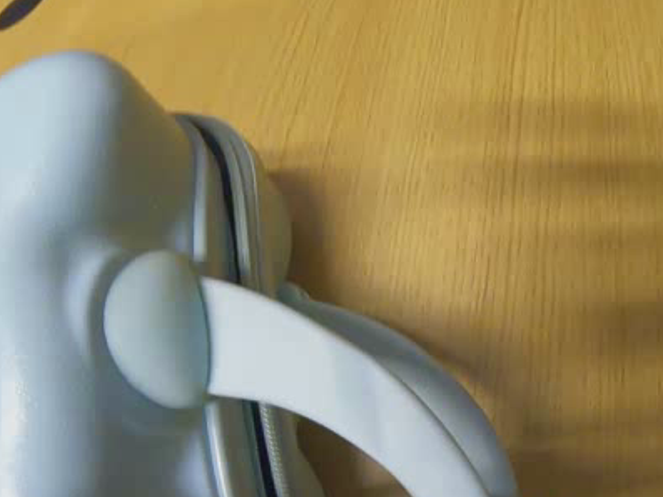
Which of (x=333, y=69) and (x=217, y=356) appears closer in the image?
(x=217, y=356)

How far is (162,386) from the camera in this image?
3.78 inches

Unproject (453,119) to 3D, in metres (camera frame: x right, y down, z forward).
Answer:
(0.055, -0.071, 0.245)

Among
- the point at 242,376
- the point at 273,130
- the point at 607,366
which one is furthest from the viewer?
the point at 273,130

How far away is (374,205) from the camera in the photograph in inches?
9.30

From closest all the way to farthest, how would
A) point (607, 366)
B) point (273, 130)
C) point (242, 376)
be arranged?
point (242, 376), point (607, 366), point (273, 130)

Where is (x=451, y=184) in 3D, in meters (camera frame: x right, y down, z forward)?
(0.053, -0.033, 0.234)

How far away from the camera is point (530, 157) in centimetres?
23.3

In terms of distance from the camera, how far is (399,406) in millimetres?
93

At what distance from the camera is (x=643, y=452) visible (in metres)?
0.18

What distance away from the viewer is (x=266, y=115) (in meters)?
0.26

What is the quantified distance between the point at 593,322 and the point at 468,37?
17.9 centimetres

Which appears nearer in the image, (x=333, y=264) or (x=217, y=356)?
(x=217, y=356)

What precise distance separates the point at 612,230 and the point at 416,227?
0.09m

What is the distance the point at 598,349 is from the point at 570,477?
65mm

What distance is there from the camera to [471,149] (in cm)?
23.9

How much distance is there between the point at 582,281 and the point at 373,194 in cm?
10.2

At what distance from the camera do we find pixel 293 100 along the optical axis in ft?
0.86

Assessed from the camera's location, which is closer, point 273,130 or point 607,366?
point 607,366

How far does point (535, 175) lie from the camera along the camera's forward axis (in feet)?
0.75

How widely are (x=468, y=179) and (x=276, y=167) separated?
90 mm

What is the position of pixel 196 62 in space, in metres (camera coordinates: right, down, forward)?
(-0.084, -0.120, 0.287)

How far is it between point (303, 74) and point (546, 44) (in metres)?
0.13
